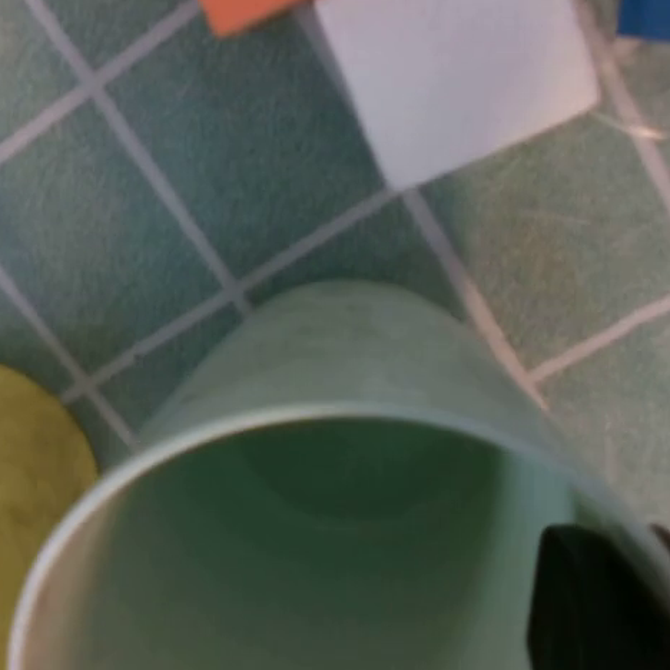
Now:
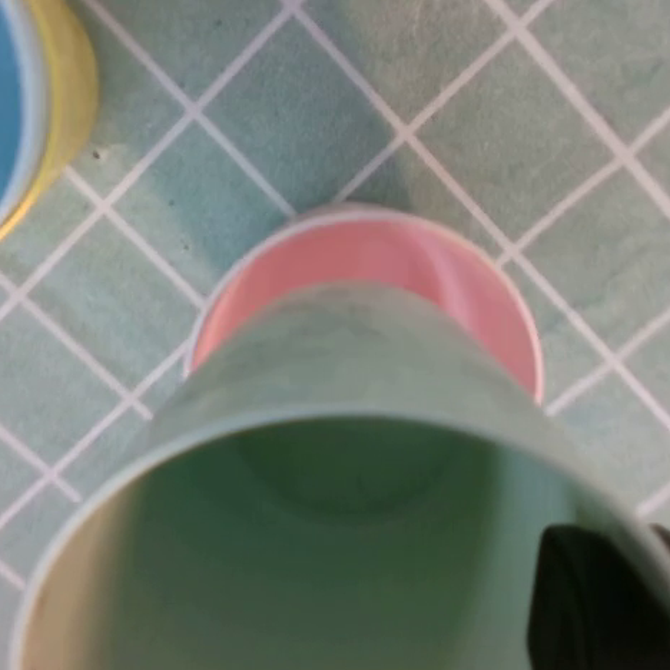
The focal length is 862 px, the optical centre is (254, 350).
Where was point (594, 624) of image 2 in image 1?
on the gripper
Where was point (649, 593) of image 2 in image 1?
on the gripper
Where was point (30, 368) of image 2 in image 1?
out of view
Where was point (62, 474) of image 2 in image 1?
out of view
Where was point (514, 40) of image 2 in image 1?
hidden
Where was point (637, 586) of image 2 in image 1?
on the gripper
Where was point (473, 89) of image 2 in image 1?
hidden
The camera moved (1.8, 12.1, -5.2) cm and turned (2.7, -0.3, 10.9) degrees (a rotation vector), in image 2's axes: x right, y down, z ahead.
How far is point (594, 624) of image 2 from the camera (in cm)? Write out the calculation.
Match in image 1: it moves with the camera, so can't triangulate
Depth by eye ≈ 8.6 cm
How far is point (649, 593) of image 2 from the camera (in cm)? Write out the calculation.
Match in image 1: it moves with the camera, so can't triangulate
Depth by eye ≈ 9.4 cm
